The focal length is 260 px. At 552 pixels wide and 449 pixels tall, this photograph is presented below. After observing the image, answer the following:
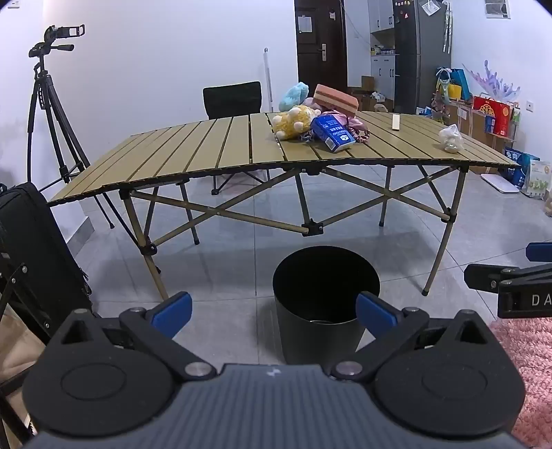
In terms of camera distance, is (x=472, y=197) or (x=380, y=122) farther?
(x=472, y=197)

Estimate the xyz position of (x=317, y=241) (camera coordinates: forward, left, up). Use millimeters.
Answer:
(1030, -170, -41)

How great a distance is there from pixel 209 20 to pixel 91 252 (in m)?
1.815

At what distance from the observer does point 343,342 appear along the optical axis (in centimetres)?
45.0

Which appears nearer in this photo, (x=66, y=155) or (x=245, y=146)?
(x=245, y=146)

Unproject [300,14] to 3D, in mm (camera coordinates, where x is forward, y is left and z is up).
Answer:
(3050, -402, 3496)

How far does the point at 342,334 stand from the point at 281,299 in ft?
0.580

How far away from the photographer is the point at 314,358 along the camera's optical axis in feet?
1.631

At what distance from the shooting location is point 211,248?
103.2cm

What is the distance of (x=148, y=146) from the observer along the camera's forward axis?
629 mm

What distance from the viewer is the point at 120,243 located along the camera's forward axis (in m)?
1.105

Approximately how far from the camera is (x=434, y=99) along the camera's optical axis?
218.9 centimetres

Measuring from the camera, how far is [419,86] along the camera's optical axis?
222.0cm

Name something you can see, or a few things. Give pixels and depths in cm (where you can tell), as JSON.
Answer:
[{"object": "pink rug", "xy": [528, 363]}, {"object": "brown-pink box", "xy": [336, 98], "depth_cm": 48.4}, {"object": "small pale wrapper", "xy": [396, 122], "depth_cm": 59.1}, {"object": "black chair", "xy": [233, 100], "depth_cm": 142.2}, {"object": "folding slatted table", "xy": [207, 155], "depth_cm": 48.0}, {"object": "blue carton", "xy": [333, 133], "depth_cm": 43.0}]

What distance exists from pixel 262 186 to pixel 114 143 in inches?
82.18

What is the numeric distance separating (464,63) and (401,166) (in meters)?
1.872

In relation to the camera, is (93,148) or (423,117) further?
(93,148)

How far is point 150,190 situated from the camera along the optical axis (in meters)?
1.579
